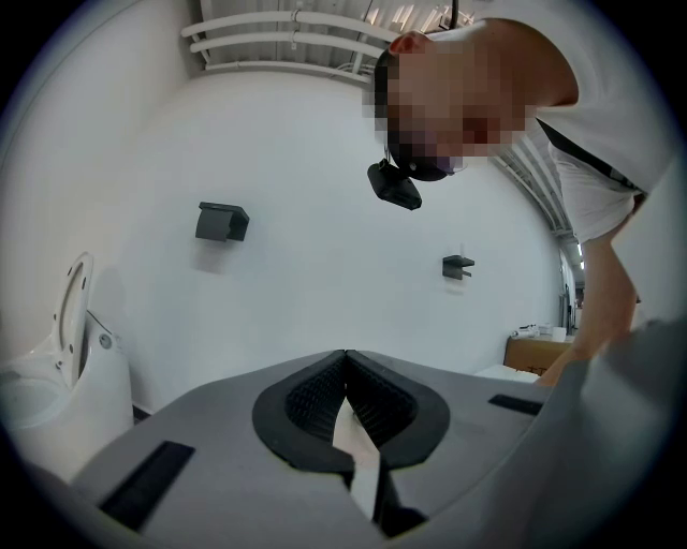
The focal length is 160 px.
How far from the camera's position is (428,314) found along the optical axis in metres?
0.78

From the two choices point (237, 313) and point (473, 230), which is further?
point (473, 230)

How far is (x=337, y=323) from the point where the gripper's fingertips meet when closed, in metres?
0.58

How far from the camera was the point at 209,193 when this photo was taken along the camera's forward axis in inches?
23.87

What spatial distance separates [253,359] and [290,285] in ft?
1.15

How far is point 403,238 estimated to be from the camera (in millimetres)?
802

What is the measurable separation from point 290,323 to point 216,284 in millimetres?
356

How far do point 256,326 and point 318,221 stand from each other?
0.53 m

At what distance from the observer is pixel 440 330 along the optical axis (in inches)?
31.13

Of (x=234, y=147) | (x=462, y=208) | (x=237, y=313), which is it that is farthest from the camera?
(x=462, y=208)

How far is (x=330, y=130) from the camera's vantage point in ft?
2.65

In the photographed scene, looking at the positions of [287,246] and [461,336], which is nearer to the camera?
[287,246]

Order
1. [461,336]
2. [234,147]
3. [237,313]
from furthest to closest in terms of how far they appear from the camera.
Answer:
[461,336], [234,147], [237,313]

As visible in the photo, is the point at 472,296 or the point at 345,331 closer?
the point at 345,331

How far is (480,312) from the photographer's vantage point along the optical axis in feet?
2.93

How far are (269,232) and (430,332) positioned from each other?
0.94 metres

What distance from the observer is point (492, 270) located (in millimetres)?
983

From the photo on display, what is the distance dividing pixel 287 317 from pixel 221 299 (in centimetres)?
28.8

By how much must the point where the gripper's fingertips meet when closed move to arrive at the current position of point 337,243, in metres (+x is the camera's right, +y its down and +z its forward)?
(-0.030, -0.187, 0.605)

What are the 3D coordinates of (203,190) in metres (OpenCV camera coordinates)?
(-0.685, -0.413, 0.598)

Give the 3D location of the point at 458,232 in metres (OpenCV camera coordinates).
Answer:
(0.777, -0.278, 0.927)

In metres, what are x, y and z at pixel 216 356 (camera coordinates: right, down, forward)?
(-0.533, 0.352, 0.537)

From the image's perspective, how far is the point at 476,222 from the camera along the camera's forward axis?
1.00 m

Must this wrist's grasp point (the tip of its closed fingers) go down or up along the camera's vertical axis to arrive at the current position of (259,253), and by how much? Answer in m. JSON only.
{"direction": "up", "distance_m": 0.138}

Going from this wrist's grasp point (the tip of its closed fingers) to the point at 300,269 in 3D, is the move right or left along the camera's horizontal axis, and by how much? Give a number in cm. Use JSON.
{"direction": "left", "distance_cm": 18.5}

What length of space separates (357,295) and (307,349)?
1.031 feet

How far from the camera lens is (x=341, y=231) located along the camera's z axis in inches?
28.68
